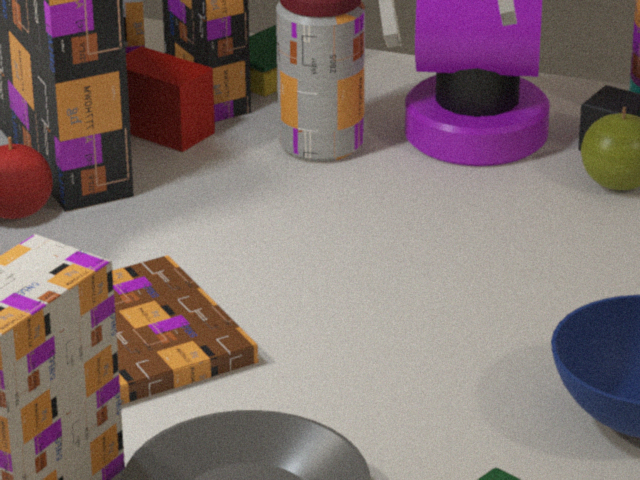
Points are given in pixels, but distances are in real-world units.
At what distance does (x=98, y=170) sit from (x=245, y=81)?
0.643 feet

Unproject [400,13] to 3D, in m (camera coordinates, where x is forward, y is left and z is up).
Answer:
(4.191, -0.160, 0.450)

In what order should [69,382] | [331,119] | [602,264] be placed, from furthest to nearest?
[331,119] → [602,264] → [69,382]

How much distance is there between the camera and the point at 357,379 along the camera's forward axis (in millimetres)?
1469

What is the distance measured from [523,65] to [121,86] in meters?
0.327

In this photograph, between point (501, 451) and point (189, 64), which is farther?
point (189, 64)

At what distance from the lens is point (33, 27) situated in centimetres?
164.4

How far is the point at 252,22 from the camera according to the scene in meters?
4.157

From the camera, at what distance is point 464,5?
1.697 m

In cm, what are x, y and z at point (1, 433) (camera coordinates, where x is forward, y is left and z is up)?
(124.9, 18.8, -11.4)

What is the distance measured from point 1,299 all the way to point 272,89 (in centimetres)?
65.4

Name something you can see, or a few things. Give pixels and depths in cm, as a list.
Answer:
- box (169, 99): 175.1 cm

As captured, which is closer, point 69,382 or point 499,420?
point 69,382

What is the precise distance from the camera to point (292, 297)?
61.61 inches

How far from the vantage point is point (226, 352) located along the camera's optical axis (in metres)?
1.472

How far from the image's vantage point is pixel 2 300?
124.6 cm

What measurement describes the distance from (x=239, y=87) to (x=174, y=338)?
38.4 cm

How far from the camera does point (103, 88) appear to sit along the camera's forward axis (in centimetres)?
164.4
